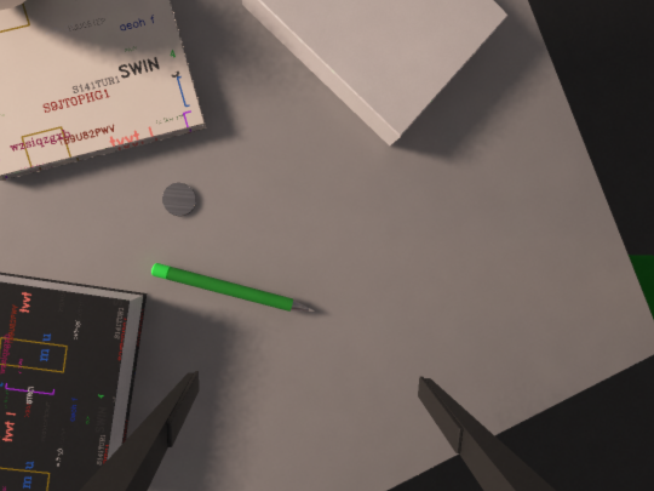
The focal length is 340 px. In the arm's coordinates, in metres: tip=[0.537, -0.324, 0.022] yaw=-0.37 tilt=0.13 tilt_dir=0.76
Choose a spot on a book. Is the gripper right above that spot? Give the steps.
Book: pixel (13, 380)
Where the gripper would land: (292, 326)
Error right in the picture ≈ -0.160 m
Error up in the picture ≈ -0.027 m
Picture right, in the arm's axes = (cos(yaw), sin(yaw)) = (cos(-0.37), sin(-0.37)) = (0.932, -0.362)
Picture up, in the arm's axes = (-sin(yaw), cos(yaw)) = (0.362, 0.932)
Move = error right × picture right + error up × picture up = -0.160 × (0.932, -0.362) + (-0.027) × (0.362, 0.932) = (-0.159, 0.033) m
New position = tip + move = (0.537, -0.324) + (-0.159, 0.033) = (0.378, -0.291) m
Distance to move = √((-0.159)² + 0.033²) = 0.162 m
Lined up (within 0.02 m)? 0.162 ≥ 0.02, so no
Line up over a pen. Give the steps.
Pen: pixel (228, 287)
Where the gripper would land: (292, 326)
Error right in the picture ≈ -0.042 m
Error up in the picture ≈ 0.026 m
Picture right, in the arm's axes = (cos(yaw), sin(yaw)) = (cos(-0.37), sin(-0.37)) = (0.932, -0.362)
Picture up, in the arm's axes = (-sin(yaw), cos(yaw)) = (0.362, 0.932)
Move = error right × picture right + error up × picture up = -0.042 × (0.932, -0.362) + 0.026 × (0.362, 0.932) = (-0.030, 0.039) m
New position = tip + move = (0.537, -0.324) + (-0.030, 0.039) = (0.507, -0.285) m
Distance to move = √((-0.030)² + 0.039²) = 0.049 m
Lined up already (within 0.02 m)? 0.049 ≥ 0.02, so no
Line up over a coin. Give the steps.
Coin: pixel (178, 199)
Where the gripper would land: (292, 326)
Error right in the picture ≈ -0.077 m
Error up in the picture ≈ 0.083 m
Picture right, in the arm's axes = (cos(yaw), sin(yaw)) = (cos(-0.37), sin(-0.37)) = (0.932, -0.362)
Picture up, in the arm's axes = (-sin(yaw), cos(yaw)) = (0.362, 0.932)
Move = error right × picture right + error up × picture up = -0.077 × (0.932, -0.362) + 0.083 × (0.362, 0.932) = (-0.042, 0.105) m
New position = tip + move = (0.537, -0.324) + (-0.042, 0.105) = (0.495, -0.219) m
Distance to move = √((-0.042)² + 0.105²) = 0.113 m
Lined up already (within 0.02 m)? 0.113 ≥ 0.02, so no
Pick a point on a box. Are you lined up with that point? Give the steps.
Box: pixel (377, 33)
Where the gripper would land: (292, 326)
Error right in the picture ≈ 0.045 m
Error up in the picture ≈ 0.186 m
Picture right, in the arm's axes = (cos(yaw), sin(yaw)) = (cos(-0.37), sin(-0.37)) = (0.932, -0.362)
Picture up, in the arm's axes = (-sin(yaw), cos(yaw)) = (0.362, 0.932)
Move = error right × picture right + error up × picture up = 0.045 × (0.932, -0.362) + 0.186 × (0.362, 0.932) = (0.109, 0.157) m
New position = tip + move = (0.537, -0.324) + (0.109, 0.157) = (0.646, -0.167) m
Distance to move = √(0.109² + 0.157²) = 0.191 m
Lined up (within 0.02 m)? 0.191 ≥ 0.02, so no
